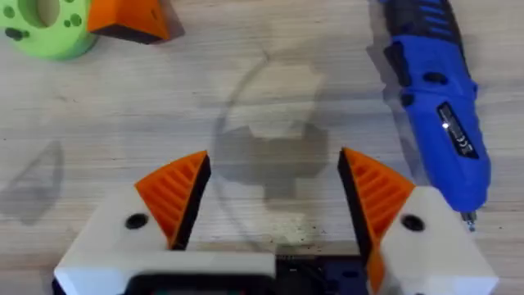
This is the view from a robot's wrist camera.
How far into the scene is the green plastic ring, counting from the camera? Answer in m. 0.259
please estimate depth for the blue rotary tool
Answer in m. 0.225
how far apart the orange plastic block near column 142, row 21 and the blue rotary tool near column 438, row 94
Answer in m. 0.230
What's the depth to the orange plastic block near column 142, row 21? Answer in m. 0.227
